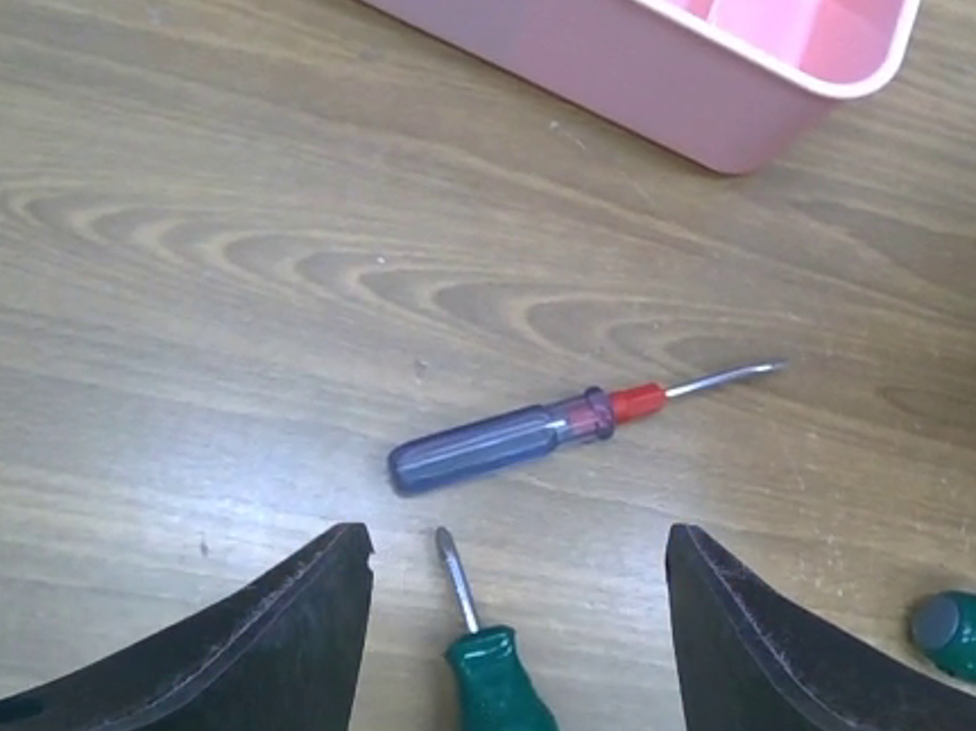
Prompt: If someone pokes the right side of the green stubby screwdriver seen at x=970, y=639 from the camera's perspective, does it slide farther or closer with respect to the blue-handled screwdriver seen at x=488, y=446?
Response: closer

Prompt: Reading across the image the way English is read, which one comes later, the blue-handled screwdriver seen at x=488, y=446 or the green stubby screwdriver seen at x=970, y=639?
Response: the green stubby screwdriver

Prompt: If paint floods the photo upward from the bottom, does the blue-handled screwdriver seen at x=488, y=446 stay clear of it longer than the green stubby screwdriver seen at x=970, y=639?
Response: yes

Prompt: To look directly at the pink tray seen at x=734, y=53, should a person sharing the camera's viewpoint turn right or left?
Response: right

